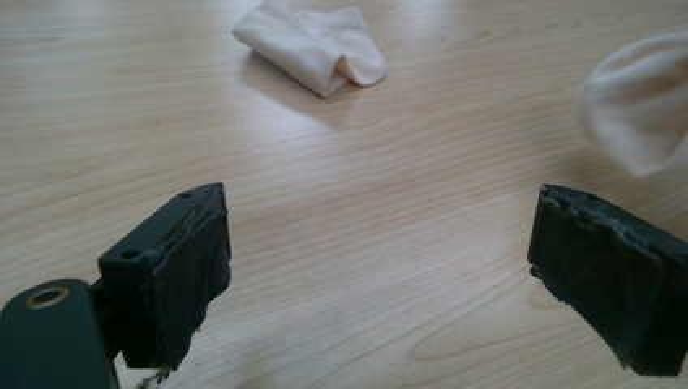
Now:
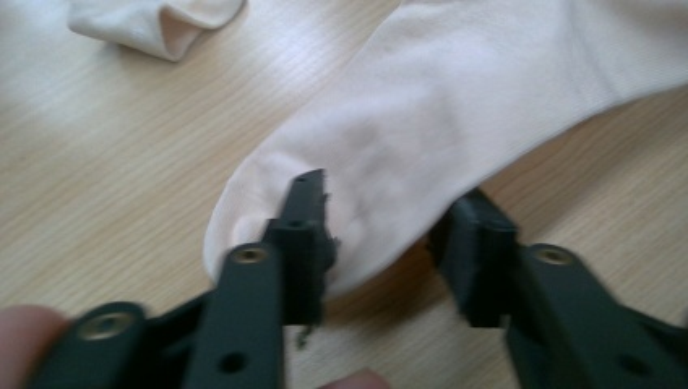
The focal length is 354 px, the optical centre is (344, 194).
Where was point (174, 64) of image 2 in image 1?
[321, 99]
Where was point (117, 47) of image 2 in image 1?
[262, 62]
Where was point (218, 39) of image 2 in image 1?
[361, 95]
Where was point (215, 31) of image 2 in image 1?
[359, 87]
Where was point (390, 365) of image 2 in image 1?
out of view
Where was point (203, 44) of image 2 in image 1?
[347, 93]
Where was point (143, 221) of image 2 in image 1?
[299, 226]
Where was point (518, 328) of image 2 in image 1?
on the gripper
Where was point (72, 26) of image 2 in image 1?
[236, 31]
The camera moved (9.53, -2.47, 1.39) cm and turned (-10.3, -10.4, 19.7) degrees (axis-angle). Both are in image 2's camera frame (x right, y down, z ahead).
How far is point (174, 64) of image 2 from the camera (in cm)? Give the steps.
In image 1: (321, 99)
Lens distortion: small
Without the rotation = (321, 99) rotated by (10.3, 10.4, -19.7) degrees = (341, 31)
Disparity in x = 341 - 174 = 167 px
Pixels from centre = 341 - 344 = -3 px
Depth = (focal length · move right - pixels from centre · move ahead) / disparity = (354 · 9.53 - (-3) · 1.39) / 167 = (3373.62 - (-4.17)) / 167 = 3377.79 / 167 = 20.2 cm
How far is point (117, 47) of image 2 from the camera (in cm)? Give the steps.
In image 1: (262, 62)
Lens distortion: small
Without the rotation = (262, 62) rotated by (10.3, 10.4, -19.7) degrees = (271, 19)
Disparity in x = 271 - 117 = 154 px
Pixels from centre = 271 - 344 = -73 px
Depth = (focal length · move right - pixels from centre · move ahead) / disparity = (354 · 9.53 - (-73) · 1.39) / 154 = (3373.62 - (-101.47)) / 154 = 3475.09 / 154 = 22.6 cm
